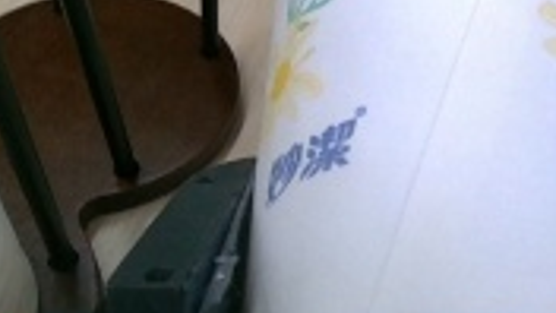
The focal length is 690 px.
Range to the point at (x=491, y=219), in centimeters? 5.9 centimeters.
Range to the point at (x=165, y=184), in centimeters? 24.5 centimeters.
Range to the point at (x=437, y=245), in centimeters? 5.9 centimeters.
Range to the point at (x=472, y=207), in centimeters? 6.0 centimeters.
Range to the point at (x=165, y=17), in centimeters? 29.3 centimeters.
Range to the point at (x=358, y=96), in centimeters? 7.0 centimeters.
